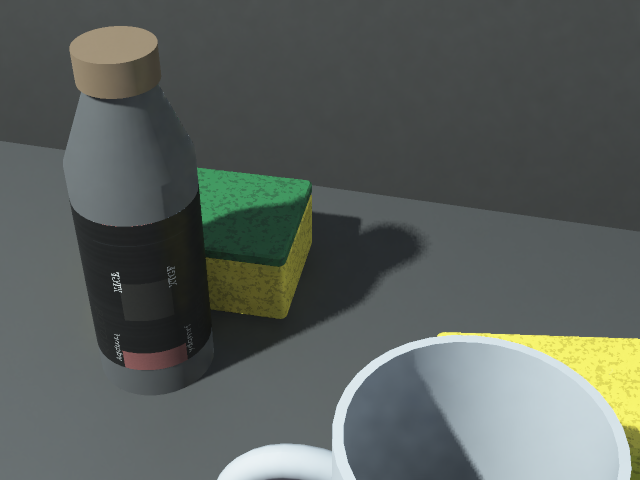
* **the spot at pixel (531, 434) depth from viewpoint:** 28.8 cm
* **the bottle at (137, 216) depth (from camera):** 33.6 cm
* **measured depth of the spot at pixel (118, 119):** 32.2 cm
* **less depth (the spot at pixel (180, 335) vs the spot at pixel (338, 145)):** The spot at pixel (180, 335)
